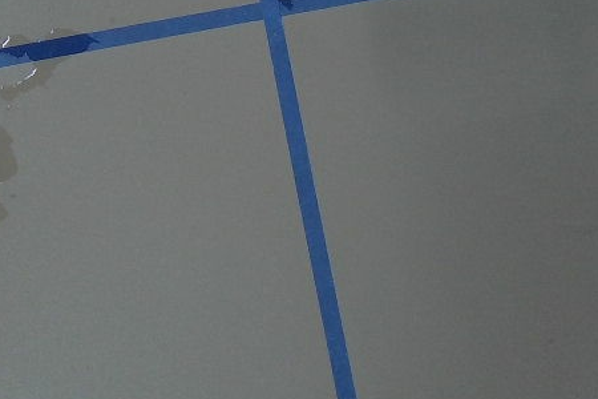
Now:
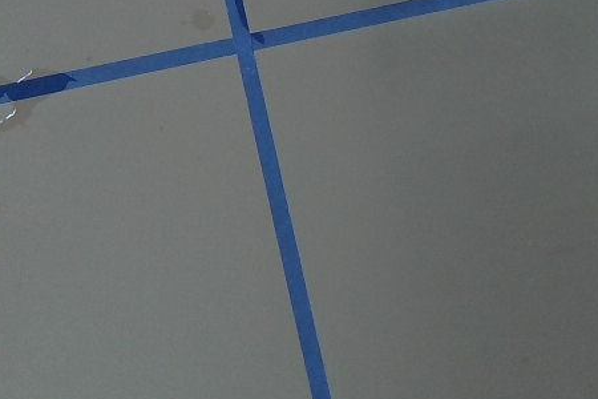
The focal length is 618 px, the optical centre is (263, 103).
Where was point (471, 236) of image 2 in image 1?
[499, 213]
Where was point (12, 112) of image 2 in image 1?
[32, 72]
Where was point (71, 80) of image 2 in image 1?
[93, 41]
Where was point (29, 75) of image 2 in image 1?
[51, 35]
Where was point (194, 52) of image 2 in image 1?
[220, 16]
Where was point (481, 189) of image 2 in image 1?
[511, 165]
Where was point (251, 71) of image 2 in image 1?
[278, 37]
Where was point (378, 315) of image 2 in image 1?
[401, 291]
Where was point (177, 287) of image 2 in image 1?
[197, 256]
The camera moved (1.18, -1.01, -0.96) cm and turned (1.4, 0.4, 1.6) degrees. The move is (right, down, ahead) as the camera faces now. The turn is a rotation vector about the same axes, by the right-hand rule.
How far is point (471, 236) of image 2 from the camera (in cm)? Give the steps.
In image 1: (499, 213)
Lens distortion: small
Without the rotation = (499, 213) rotated by (-1.4, -0.4, -1.6) degrees = (498, 222)
Parallax in x = 498 - 471 = 27 px
Pixels from centre = 498 - 263 = 235 px
Depth = (focal length * move right - pixels from centre * move ahead) / parallax = (618 * 1.18 - 235 * (-0.96)) / 27 = (729.24 - (-225.6)) / 27 = 954.84 / 27 = 35.4 cm
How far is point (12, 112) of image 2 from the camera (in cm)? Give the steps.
In image 1: (32, 72)
Lens distortion: small
Without the rotation = (32, 72) rotated by (-1.4, -0.4, -1.6) degrees = (27, 94)
Parallax in y = 94 - 112 = -18 px
Pixels from centre = 94 - 103 = -9 px
Depth = (focal length * move down - pixels from centre * move ahead) / parallax = (618 * (-1.01) - (-9) * (-0.96)) / (-18) = (-624.18 - 8.64) / (-18) = -632.82 / (-18) = 35.2 cm
